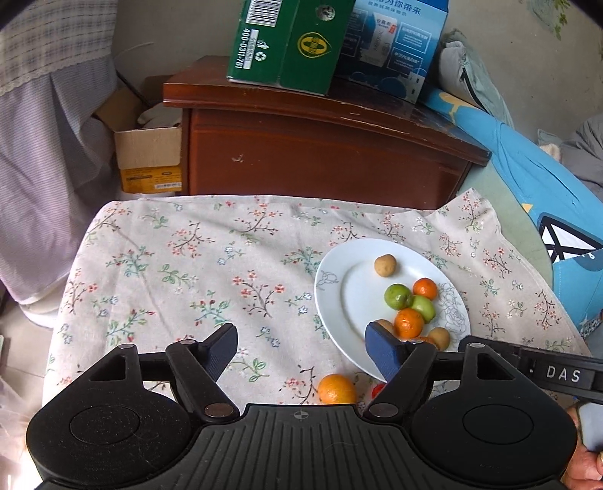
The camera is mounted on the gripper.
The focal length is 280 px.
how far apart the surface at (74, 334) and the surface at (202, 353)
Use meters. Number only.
0.201
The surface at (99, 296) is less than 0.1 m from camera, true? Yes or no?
no
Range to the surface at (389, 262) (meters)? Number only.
0.332
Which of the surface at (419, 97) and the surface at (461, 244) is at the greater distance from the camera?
surface at (419, 97)
